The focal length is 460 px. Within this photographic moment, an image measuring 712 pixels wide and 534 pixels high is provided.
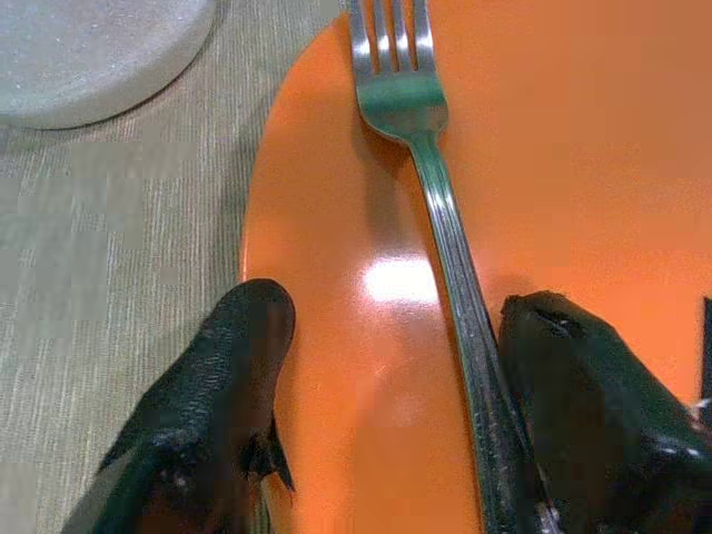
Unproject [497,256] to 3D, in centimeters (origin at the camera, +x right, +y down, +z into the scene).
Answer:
(3.4, -0.2, 11.3)

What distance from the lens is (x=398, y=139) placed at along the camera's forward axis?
0.389 feet

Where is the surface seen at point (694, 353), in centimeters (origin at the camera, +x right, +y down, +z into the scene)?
(7.7, 2.0, 10.4)

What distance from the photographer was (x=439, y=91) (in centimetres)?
12.4

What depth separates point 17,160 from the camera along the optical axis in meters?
0.142

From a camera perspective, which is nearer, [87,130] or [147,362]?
[147,362]

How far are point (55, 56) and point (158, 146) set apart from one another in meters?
0.042

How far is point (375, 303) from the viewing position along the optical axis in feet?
0.350

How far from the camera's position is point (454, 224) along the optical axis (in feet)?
0.363

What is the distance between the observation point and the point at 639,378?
6.6 centimetres

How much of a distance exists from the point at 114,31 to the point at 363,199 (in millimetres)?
99

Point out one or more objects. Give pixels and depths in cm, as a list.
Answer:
- fork [438, 210]: 11.2 cm

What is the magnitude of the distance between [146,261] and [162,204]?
0.018m

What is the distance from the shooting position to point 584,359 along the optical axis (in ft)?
0.229

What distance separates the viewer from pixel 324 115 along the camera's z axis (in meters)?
0.129

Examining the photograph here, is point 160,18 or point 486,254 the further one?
point 160,18

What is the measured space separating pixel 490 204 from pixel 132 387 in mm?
101

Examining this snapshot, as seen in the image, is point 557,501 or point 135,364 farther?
point 135,364
